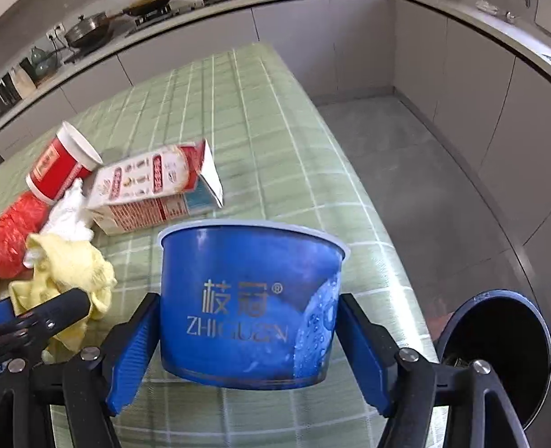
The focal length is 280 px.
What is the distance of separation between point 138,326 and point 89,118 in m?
0.450

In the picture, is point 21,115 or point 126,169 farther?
point 21,115

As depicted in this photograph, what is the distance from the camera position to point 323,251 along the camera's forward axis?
0.317 feet

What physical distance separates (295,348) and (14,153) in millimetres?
2359

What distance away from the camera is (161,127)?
0.296 m

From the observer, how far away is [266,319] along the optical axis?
8.4cm

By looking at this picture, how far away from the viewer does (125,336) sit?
79 mm

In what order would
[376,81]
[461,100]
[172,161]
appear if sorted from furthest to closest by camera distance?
[376,81]
[461,100]
[172,161]

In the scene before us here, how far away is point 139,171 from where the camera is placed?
20.3 centimetres

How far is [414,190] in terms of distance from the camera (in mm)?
1235

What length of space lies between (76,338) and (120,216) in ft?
0.330

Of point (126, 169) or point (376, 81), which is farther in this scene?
point (376, 81)

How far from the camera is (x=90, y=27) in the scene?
1091 mm

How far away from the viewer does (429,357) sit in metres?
0.126

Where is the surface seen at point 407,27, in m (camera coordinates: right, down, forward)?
(0.794, -1.113, 1.172)

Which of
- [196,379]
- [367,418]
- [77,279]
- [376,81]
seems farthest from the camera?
[376,81]

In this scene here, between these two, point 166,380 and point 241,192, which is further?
point 241,192

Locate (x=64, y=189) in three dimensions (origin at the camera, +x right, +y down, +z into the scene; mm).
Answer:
(-230, -39, 240)

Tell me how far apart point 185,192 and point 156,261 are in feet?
0.179

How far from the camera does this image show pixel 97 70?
3.777 feet

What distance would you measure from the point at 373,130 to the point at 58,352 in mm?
1690

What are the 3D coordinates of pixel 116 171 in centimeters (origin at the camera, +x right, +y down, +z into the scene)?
(-13.4, -4.6, 20.6)

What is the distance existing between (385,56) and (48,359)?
1.973 metres
